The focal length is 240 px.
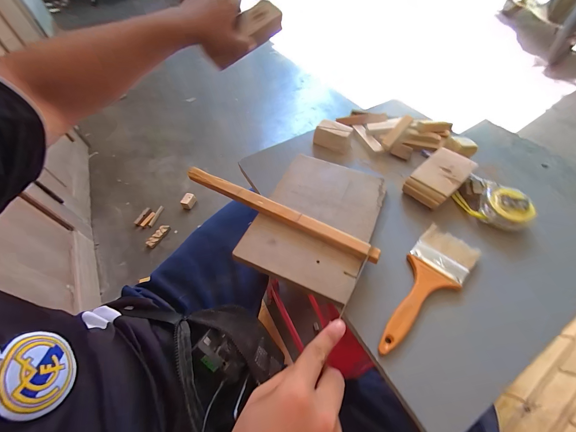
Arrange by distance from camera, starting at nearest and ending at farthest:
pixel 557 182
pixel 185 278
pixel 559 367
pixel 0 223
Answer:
pixel 185 278 → pixel 559 367 → pixel 0 223 → pixel 557 182

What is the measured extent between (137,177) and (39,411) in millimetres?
1210

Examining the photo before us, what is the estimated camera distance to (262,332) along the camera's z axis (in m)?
0.407

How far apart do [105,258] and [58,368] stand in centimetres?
91.6

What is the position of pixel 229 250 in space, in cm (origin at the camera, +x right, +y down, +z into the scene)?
(-11.7, 6.9, 48.6)

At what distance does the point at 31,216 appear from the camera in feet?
2.454

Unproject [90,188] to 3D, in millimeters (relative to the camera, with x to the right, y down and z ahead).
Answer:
(-932, -130, 1151)

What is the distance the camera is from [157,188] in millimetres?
1159

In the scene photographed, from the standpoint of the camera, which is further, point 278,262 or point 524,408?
point 524,408

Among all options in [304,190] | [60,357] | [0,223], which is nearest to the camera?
[60,357]

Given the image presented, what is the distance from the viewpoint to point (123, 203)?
1.112m

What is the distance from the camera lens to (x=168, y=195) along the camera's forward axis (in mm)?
1121

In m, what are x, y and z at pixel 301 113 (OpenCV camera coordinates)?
(0.082, -0.615, 1.466)

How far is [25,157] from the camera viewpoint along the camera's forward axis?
10.84 inches

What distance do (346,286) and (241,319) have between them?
8.19 inches

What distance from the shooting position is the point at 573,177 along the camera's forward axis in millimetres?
1048

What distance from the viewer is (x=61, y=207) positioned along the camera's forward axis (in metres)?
0.879

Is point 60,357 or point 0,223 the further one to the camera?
point 0,223

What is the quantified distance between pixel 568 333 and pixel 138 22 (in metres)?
1.014

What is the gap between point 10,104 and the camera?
0.826ft

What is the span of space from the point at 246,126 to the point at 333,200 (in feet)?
4.903

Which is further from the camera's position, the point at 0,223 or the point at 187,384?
the point at 0,223

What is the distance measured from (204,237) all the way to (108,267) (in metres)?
0.655
